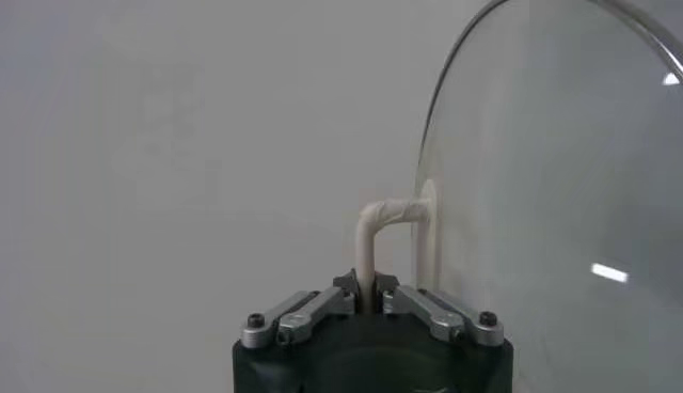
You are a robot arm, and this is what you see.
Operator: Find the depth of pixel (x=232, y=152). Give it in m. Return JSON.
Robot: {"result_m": 0.506}
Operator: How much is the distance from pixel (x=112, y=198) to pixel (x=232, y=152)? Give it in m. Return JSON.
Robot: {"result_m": 0.191}
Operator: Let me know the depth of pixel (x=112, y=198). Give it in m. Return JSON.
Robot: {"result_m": 0.513}
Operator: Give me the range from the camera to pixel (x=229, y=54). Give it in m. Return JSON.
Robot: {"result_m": 0.485}
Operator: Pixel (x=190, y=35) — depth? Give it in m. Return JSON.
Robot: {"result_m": 0.481}
